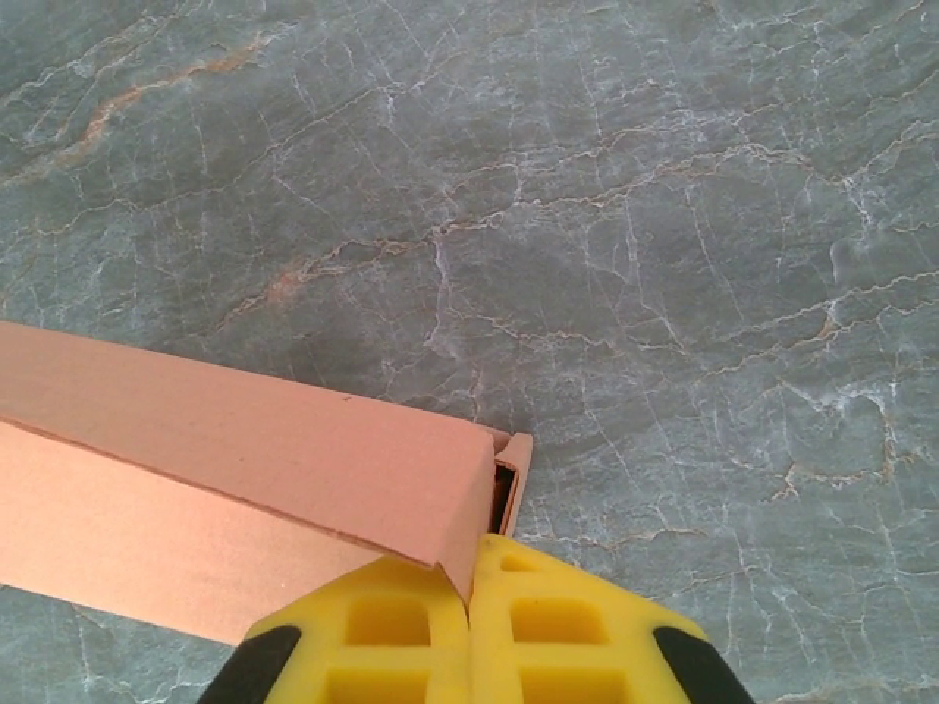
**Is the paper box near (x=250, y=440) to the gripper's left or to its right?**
left

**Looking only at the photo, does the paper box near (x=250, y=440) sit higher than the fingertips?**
yes

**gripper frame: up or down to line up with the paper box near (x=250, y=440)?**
up

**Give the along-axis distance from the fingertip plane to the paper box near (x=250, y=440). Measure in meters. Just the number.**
0.006

